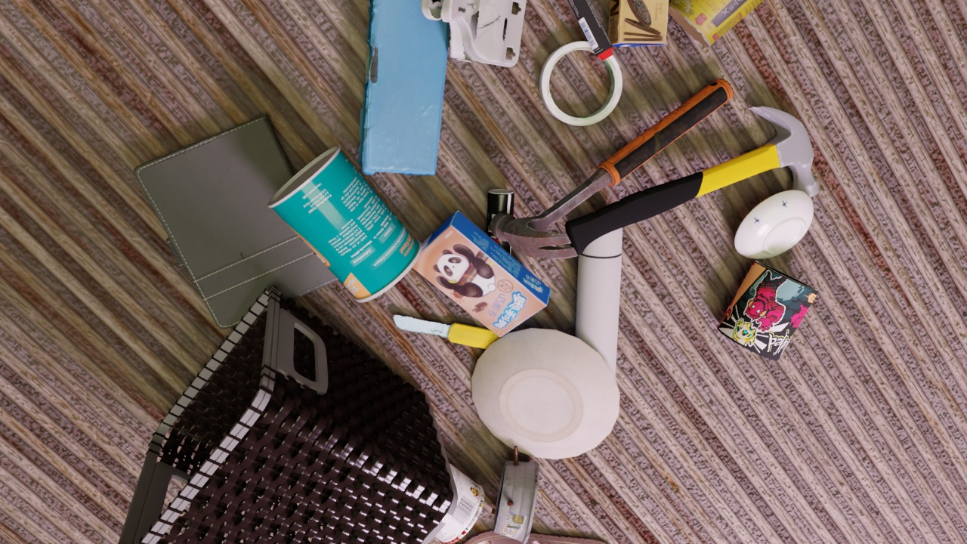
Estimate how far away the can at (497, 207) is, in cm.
82.7
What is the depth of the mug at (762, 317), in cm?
87.6
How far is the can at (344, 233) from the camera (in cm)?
76.8
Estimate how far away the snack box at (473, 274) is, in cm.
82.3
